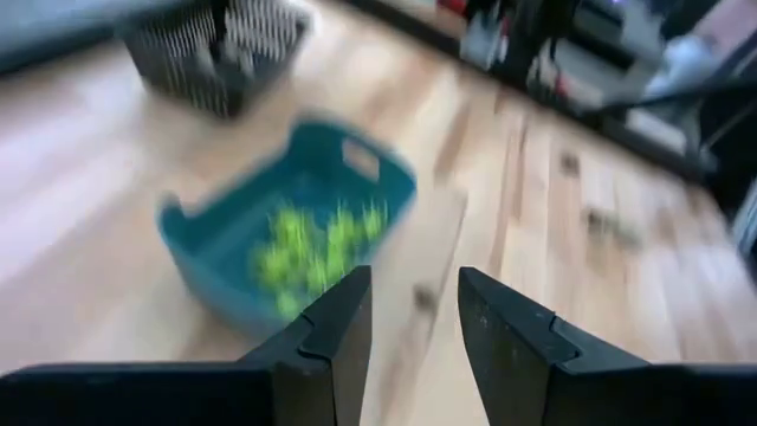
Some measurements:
**If the wrist turned the camera toward the black basket at (195, 83), would it be turning left or right?**
left

**Is it true that the part of the black basket at (195, 83) is anywhere but the left half of the image?**
no

